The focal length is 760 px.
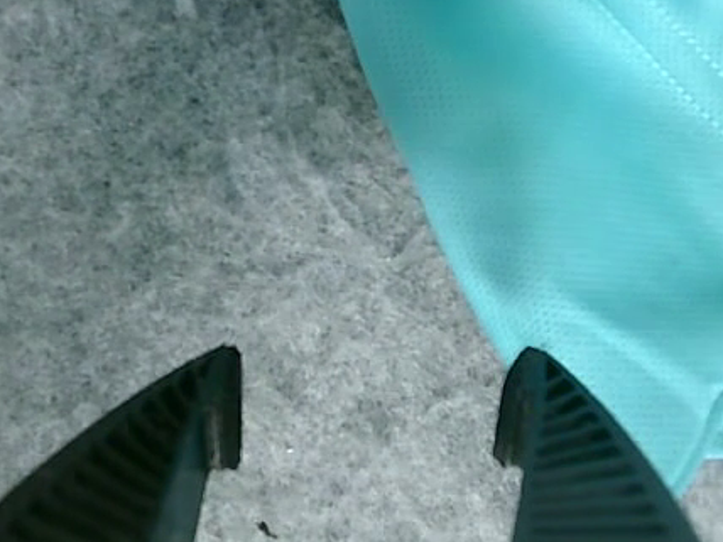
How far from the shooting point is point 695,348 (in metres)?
0.16

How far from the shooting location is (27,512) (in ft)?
0.28

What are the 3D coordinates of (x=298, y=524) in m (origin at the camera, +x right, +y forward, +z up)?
(-0.014, 0.166, -0.054)

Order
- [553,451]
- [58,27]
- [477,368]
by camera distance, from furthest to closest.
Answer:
[477,368] → [58,27] → [553,451]

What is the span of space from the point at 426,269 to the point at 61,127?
7.9 centimetres

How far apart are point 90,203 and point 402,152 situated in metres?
0.06

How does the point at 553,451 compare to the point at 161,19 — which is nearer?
the point at 553,451

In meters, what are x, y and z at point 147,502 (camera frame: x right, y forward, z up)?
(-0.025, 0.091, -0.027)

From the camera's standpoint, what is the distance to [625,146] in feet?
0.51

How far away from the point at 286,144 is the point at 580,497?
0.294 ft

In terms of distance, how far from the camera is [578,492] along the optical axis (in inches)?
3.71

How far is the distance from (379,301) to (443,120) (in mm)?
40

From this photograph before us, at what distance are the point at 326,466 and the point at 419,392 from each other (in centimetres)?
2.5

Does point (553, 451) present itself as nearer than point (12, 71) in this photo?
Yes

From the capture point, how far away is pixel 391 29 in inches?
5.75

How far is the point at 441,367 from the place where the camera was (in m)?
0.17

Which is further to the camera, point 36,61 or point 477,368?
point 477,368

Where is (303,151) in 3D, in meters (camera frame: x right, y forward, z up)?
(-0.012, 0.154, 0.025)

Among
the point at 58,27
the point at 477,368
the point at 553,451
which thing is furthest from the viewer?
the point at 477,368

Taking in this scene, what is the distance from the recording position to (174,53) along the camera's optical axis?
0.15 m

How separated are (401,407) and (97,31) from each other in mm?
99

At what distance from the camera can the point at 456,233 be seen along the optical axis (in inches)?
6.10

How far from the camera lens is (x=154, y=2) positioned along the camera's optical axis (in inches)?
5.71
